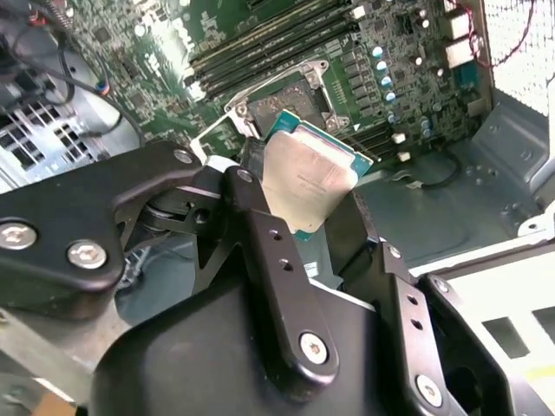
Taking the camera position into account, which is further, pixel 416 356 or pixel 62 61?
pixel 62 61

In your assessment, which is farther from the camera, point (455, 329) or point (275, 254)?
point (455, 329)

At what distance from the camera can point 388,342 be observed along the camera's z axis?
79 mm

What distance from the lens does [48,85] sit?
0.33m

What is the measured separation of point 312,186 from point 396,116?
8.23 inches

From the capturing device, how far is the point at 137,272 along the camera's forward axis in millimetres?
365

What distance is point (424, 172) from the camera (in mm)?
317

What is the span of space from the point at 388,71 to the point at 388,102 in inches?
1.09

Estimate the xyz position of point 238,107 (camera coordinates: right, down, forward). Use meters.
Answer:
(-0.034, -0.090, 0.315)

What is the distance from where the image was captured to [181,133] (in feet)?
1.11

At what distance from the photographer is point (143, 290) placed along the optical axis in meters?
0.37

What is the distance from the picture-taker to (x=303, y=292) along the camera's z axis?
7.3 centimetres

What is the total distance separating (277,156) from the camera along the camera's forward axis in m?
0.14

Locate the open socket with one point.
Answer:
(286, 104)

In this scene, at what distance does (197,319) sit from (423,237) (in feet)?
0.76

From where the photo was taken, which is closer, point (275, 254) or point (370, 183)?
point (275, 254)

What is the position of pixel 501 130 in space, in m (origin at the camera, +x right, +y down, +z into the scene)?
(0.163, -0.055, 0.246)

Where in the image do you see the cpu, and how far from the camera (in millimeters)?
[308, 178], 146 millimeters

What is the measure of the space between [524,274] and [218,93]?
0.28m
